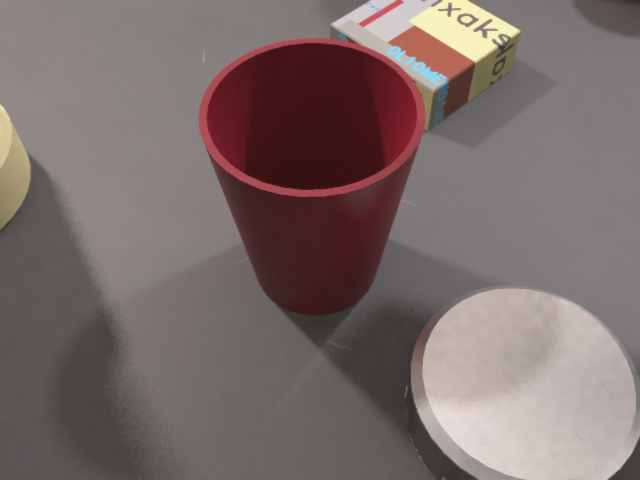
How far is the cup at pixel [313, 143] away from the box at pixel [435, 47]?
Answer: 11.2 cm
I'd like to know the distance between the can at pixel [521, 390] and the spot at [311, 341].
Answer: 9.4 cm
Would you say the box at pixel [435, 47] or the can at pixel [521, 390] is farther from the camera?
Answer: the box
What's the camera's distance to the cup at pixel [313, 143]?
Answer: 31.8 cm
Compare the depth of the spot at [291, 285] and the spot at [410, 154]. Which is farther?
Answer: the spot at [291, 285]
